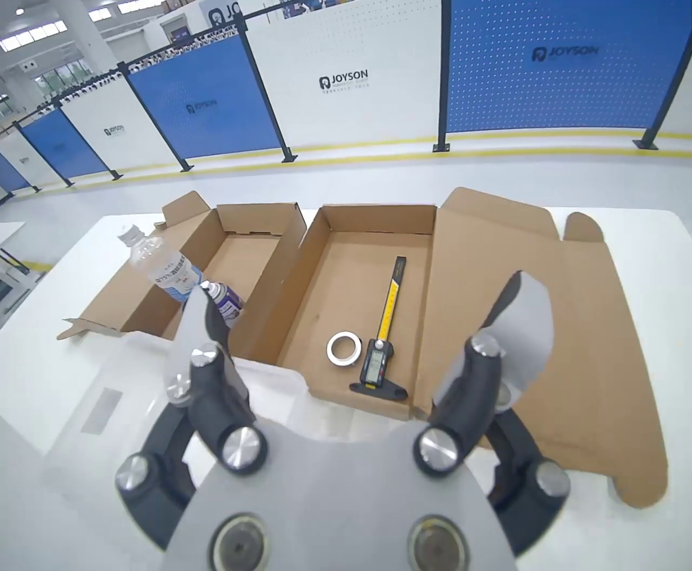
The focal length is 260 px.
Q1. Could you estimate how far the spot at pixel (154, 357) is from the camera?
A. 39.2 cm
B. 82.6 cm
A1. A.

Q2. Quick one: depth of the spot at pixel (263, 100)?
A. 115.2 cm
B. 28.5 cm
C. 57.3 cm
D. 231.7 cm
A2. D.

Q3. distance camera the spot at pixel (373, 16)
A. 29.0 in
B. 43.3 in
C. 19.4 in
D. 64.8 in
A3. D.

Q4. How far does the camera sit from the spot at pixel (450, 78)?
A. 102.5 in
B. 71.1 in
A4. B.

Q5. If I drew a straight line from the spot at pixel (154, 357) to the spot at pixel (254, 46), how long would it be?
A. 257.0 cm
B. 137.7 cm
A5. A.

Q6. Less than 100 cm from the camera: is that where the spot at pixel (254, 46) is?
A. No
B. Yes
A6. A.

